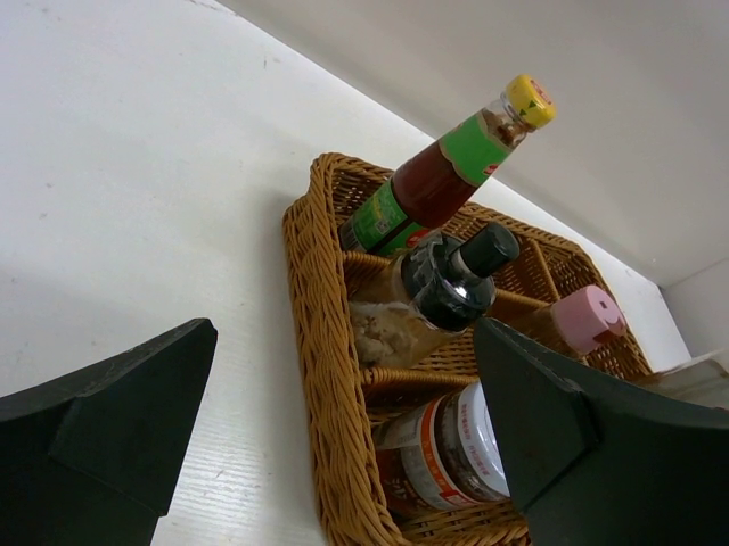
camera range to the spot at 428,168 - 29.3 cm
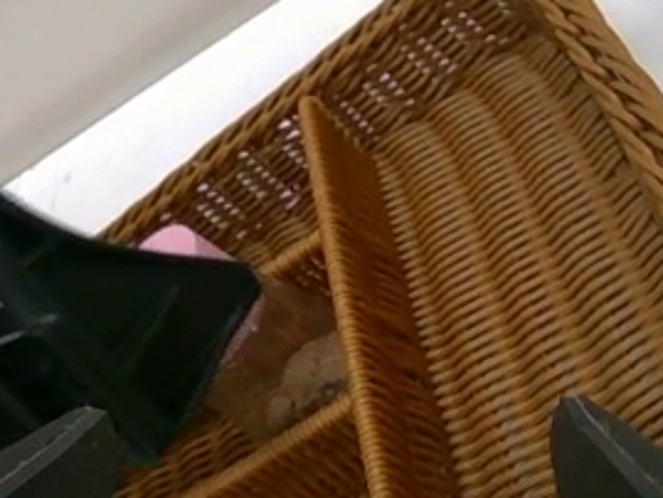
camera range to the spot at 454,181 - 43.1 cm
